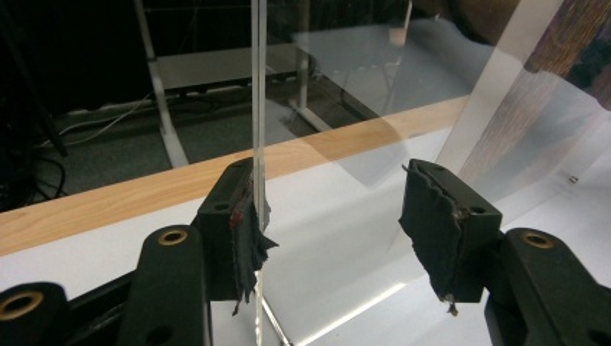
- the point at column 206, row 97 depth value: 199cm
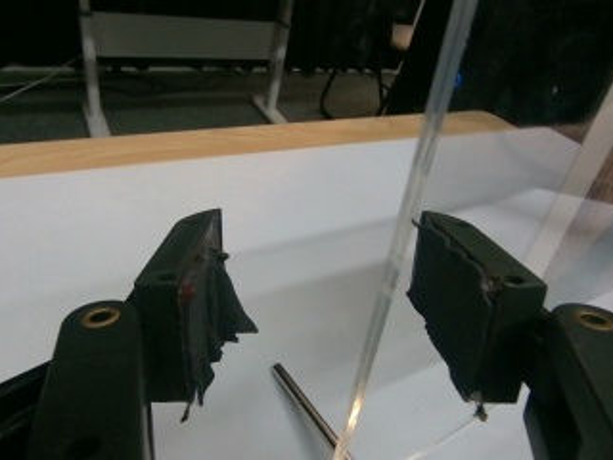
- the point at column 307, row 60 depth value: 238cm
